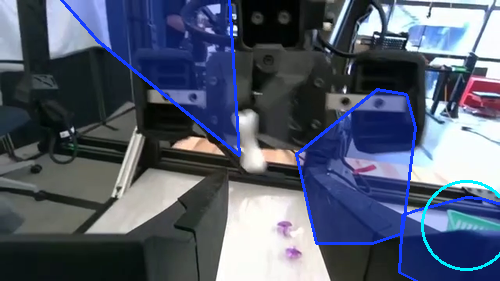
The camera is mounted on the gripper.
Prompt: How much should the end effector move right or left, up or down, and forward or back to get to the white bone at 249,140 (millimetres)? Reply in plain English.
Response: 10 millimeters to the left, 3 millimeters up and 40 millimeters forward, gripper frame.

